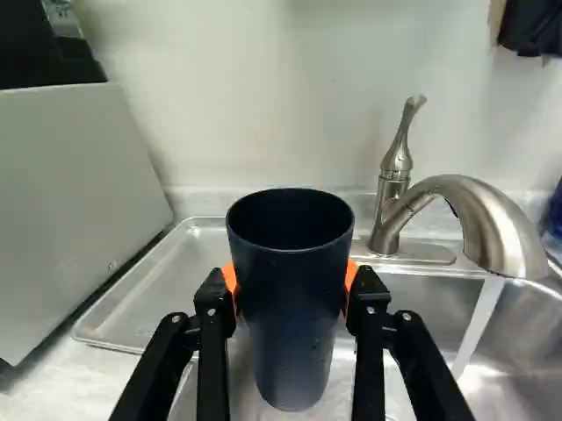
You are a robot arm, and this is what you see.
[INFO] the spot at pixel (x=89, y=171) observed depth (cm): 32.5
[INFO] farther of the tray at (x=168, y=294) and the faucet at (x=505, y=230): tray
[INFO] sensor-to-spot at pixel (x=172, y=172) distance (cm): 52.3
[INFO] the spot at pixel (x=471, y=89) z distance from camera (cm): 34.3
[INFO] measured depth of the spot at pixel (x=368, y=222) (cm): 47.0
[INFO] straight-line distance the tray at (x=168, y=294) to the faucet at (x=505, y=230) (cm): 44.7
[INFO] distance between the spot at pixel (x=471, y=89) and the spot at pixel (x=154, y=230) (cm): 65.8
